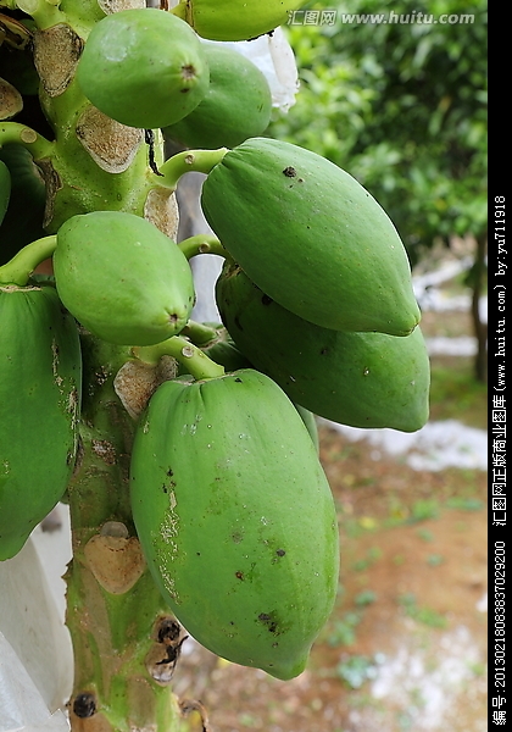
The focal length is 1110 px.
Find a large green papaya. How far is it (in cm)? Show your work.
Position in the image: (237, 517)
Opposite edges: (200, 381), (283, 678)
Size in the image = √((283 - 200)² + (678 - 381)²) = 308 px
Real size ≈ 19.3 cm
Depth = focal length · real size / size in the image = 1110 · 19.3 / 308 = 69.6 cm
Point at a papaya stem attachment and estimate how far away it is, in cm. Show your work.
Position in the image: (181, 355)
Opposite edges: (133, 347), (223, 369)
Size in the image = √((223 - 133)² + (369 - 347)²) = 93 px
Real size ≈ 6.2 cm
Depth = focal length · real size / size in the image = 1110 · 6.2 / 93 = 74.0 cm
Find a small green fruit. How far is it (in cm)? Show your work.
Position in the image: (122, 278)
Opposite edges: (61, 226), (182, 327)
Size in the image = √((182 - 61)² + (327 - 226)²) = 158 px
Real size ≈ 9.3 cm
Depth = focal length · real size / size in the image = 1110 · 9.3 / 158 = 65.3 cm
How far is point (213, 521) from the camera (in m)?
0.681
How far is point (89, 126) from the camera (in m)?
0.727
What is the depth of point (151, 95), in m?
0.643
